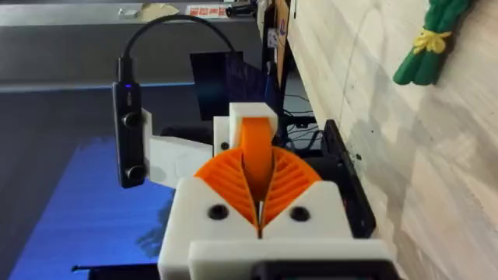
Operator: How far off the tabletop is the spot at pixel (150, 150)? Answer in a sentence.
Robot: Its height is 0.272 m.
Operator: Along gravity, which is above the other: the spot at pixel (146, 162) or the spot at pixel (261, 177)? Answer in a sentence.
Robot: It's the spot at pixel (146, 162).
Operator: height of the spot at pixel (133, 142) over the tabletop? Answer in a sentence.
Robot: Its height is 0.291 m.
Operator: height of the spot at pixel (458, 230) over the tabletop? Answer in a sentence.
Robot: Its height is 0.000 m.
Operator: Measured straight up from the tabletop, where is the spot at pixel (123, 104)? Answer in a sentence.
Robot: It's 0.295 m up.
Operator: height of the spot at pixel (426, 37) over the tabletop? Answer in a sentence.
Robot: It's 0.021 m up.
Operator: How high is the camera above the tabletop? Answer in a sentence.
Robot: The camera is at 0.175 m.
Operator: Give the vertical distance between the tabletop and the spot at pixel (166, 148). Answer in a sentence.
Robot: It's 0.248 m up.
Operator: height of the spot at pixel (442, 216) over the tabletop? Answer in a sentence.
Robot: It's 0.000 m up.
